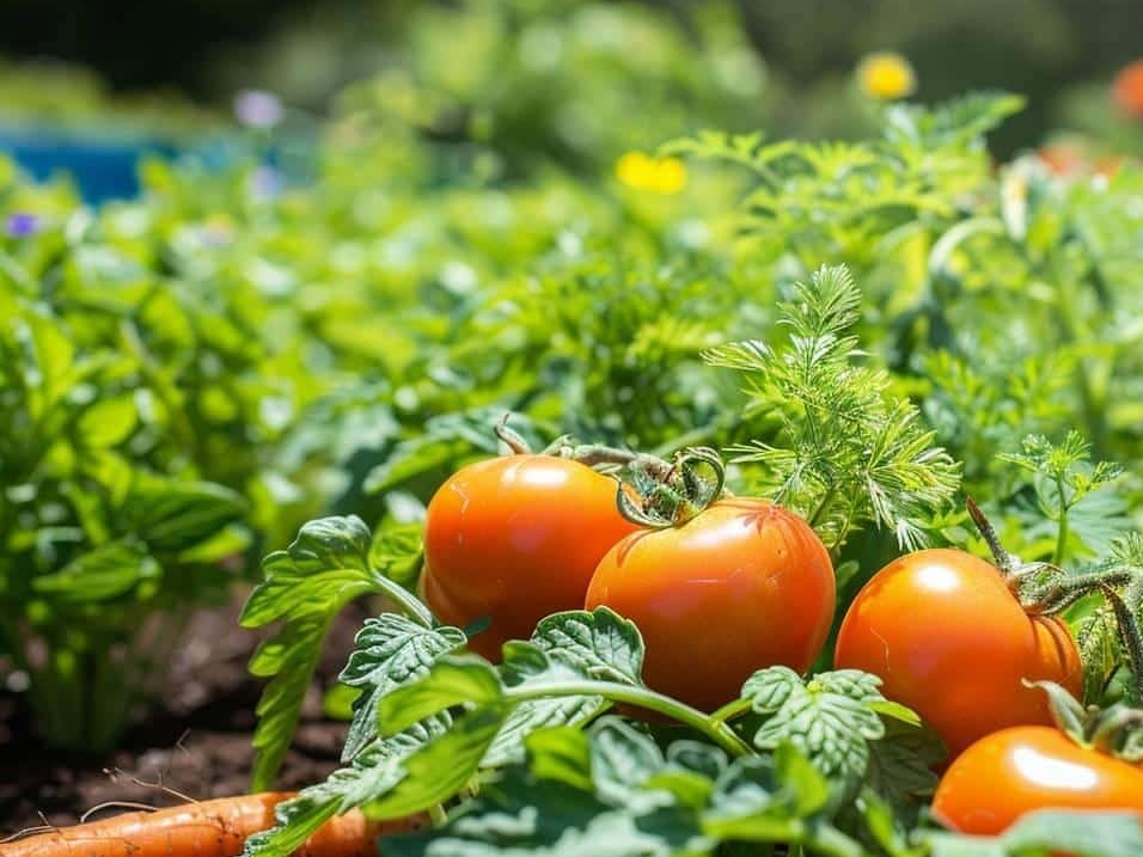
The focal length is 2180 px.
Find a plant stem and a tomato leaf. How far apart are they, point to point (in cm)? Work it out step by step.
Plant stem: at (641, 702), depth ≈ 57.3 cm
Tomato leaf: at (301, 623), depth ≈ 66.1 cm
Offset across the image ≈ 11.0 cm
Depth offset = 66.1 - 57.3 = 8.8 cm
Total distance = √(offset across the image² + depth offset²) = √(11.0² + 8.8²) = 14.1 cm
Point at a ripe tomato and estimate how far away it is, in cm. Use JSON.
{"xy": [958, 646], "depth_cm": 59.3}
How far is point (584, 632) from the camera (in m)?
0.589
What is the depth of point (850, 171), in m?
0.823
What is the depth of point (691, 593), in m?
0.603
